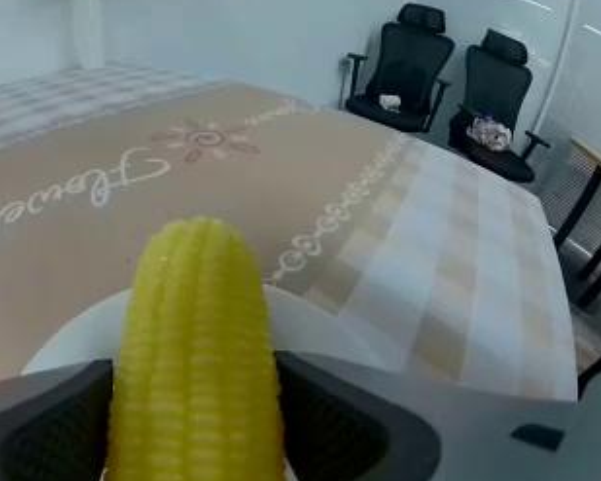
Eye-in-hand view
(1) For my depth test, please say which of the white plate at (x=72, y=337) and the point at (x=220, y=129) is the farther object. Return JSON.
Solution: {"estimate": "point at (x=220, y=129)"}
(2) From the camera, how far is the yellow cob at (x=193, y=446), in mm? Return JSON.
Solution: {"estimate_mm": 61}
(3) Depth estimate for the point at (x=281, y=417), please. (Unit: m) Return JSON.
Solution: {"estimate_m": 0.082}
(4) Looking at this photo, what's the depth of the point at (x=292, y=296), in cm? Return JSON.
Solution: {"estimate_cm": 14.6}
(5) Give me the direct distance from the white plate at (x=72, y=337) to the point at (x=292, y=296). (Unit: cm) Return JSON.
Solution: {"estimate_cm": 10.5}
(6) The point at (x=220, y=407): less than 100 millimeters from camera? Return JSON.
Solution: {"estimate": true}
